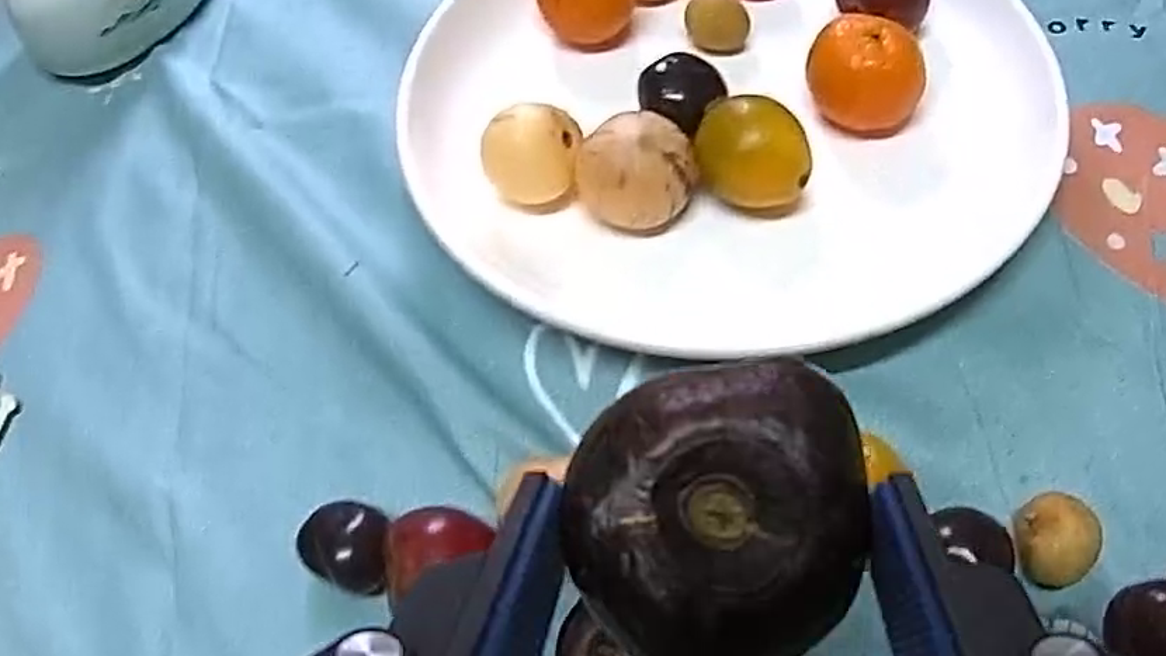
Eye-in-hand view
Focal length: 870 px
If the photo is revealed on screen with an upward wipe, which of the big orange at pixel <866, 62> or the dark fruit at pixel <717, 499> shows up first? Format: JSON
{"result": "the dark fruit"}
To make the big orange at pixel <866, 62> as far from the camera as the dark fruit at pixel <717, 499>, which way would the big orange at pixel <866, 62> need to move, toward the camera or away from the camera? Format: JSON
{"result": "toward the camera"}
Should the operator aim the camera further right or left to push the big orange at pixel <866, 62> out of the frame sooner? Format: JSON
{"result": "left"}
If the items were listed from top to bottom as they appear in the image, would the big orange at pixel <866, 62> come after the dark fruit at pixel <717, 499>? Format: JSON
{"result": "no"}
